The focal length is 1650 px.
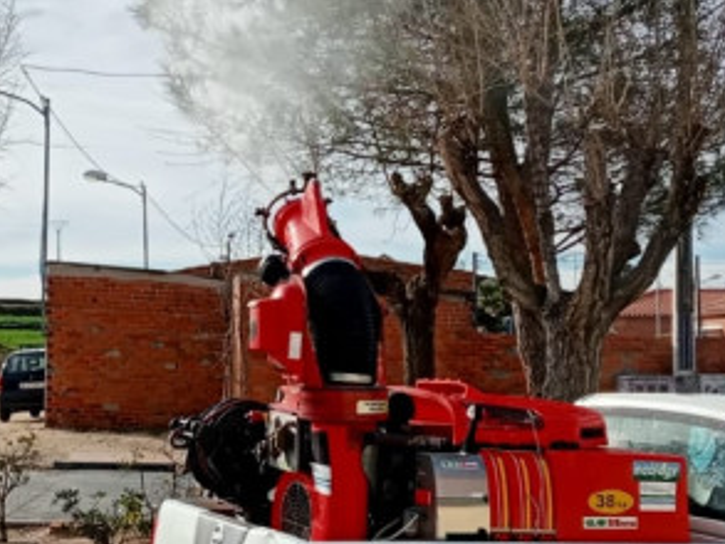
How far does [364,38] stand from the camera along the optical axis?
473 inches

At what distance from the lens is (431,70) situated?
11206mm

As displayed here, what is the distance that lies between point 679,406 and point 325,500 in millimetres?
1609

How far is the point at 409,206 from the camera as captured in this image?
44.8 ft

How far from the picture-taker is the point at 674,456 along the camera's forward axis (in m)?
5.83

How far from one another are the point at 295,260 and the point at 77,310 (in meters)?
19.3

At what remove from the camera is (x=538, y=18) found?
34.5ft

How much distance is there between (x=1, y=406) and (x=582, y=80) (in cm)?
2041

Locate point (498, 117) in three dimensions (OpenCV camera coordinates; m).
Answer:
(0.97, -1.11, 11.92)

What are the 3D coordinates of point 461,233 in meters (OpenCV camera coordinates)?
(0.86, -0.34, 14.59)

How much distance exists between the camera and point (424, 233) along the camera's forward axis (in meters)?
14.4

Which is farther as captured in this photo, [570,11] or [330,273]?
[570,11]

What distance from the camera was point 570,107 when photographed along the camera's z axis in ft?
37.6

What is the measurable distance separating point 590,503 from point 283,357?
1112 mm

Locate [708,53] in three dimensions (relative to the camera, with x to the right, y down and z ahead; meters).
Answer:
(2.21, -1.40, 10.74)

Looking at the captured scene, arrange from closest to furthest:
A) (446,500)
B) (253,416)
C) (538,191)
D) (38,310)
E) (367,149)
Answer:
(446,500) < (253,416) < (538,191) < (367,149) < (38,310)

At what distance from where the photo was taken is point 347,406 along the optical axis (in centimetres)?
539

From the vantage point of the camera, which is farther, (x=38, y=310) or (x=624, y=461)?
(x=38, y=310)

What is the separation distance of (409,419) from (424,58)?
627 centimetres

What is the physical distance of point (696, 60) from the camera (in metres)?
10.7

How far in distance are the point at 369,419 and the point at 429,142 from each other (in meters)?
7.55

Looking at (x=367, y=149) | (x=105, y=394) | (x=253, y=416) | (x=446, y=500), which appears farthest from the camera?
(x=105, y=394)

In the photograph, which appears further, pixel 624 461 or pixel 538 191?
pixel 538 191
